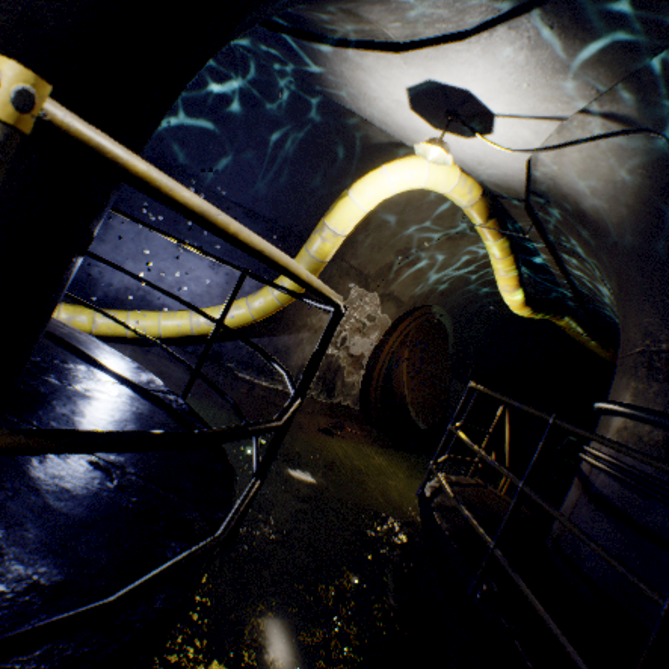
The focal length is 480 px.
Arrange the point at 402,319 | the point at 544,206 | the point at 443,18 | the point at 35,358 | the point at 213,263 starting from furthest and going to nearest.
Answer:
1. the point at 402,319
2. the point at 213,263
3. the point at 544,206
4. the point at 443,18
5. the point at 35,358

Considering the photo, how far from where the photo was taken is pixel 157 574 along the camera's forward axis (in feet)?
4.59

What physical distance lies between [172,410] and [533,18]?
3.94m

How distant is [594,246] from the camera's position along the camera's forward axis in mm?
5999

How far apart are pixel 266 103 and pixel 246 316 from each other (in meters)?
3.10

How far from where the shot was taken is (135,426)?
10.1 feet

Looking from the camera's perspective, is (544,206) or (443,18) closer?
(443,18)

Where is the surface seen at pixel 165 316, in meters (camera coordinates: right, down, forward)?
(-2.58, -0.30, 7.24)

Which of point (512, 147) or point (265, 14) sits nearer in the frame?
point (265, 14)

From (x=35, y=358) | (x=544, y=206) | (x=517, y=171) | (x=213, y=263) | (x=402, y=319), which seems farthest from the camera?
(x=402, y=319)

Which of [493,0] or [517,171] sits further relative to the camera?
[517,171]

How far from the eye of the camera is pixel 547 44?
359 cm

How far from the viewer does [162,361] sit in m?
7.54

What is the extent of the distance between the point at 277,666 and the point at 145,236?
631 centimetres

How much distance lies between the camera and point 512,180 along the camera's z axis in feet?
19.8

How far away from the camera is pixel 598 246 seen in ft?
19.1

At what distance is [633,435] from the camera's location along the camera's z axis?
15.0ft

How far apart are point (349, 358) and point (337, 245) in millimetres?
3569

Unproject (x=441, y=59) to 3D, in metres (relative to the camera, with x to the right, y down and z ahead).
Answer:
(0.97, -2.52, 4.31)

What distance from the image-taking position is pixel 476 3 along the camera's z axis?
3.57m

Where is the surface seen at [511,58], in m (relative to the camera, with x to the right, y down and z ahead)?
(1.45, -2.28, 3.90)

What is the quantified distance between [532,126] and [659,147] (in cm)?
114

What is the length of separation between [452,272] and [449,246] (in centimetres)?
104
